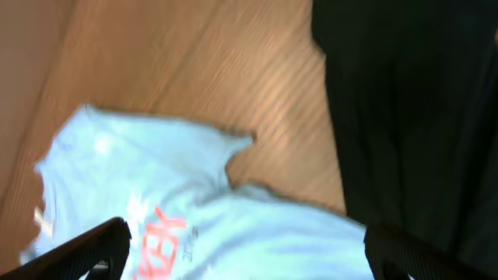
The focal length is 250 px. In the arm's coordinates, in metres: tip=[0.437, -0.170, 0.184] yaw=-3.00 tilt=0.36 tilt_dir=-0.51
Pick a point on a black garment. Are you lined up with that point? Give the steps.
Black garment: at (405, 101)
Spot straight below the gripper: (298, 136)
Offset right in the image ≈ 0.097 m
Offset up in the image ≈ 0.041 m
Image right, in the arm's axes = (cos(yaw), sin(yaw)) = (cos(-3.00), sin(-3.00)) = (-0.990, -0.141)
Image up, in the arm's axes = (-sin(yaw), cos(yaw)) = (0.141, -0.990)
Move = offset right × image right + offset up × image up = 0.097 × (-0.990, -0.141) + 0.041 × (0.141, -0.990) = (-0.090, -0.054) m
Goal = tip + move = (0.437, -0.170) + (-0.090, -0.054) = (0.347, -0.224) m
Length of the move = √((-0.090)² + (-0.054)²) = 0.105 m
Lined up (within 0.02 m)? 0.105 ≥ 0.02, so no
